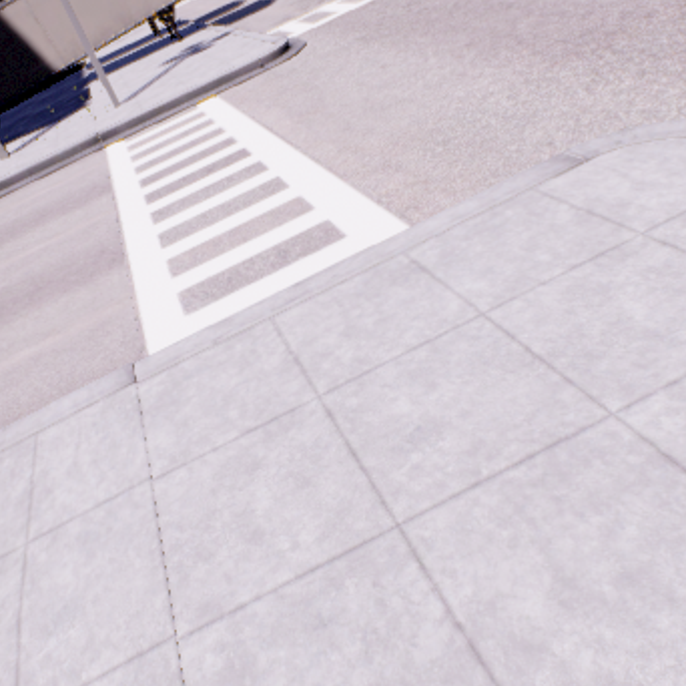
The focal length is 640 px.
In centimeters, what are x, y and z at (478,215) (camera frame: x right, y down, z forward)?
(113, -109, 562)

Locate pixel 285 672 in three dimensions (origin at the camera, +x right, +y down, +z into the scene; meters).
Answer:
(-0.26, 1.46, 2.84)

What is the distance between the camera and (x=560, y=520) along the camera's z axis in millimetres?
3066

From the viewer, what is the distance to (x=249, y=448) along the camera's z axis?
4118mm

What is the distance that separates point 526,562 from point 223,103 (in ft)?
43.2

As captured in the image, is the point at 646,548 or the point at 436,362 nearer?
the point at 646,548

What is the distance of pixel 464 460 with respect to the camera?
352cm

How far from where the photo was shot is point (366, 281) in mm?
5331

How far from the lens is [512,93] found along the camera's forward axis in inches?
334

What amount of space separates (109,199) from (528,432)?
31.0 ft

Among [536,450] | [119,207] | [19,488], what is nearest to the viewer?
[536,450]

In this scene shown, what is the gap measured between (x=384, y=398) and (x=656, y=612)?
74.8 inches

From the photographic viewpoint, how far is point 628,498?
3.06 m

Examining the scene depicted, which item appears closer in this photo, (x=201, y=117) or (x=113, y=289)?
(x=113, y=289)

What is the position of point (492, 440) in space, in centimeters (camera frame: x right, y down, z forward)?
(79, 53, 357)

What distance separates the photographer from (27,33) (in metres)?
22.1

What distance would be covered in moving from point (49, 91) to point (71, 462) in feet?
118

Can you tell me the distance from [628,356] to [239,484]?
7.75 ft

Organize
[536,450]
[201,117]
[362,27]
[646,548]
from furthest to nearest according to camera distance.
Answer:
[362,27] → [201,117] → [536,450] → [646,548]

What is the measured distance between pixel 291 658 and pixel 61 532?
1.96m

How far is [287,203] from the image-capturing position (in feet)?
26.3

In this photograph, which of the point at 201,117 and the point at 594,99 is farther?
the point at 201,117

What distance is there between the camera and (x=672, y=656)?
249 cm
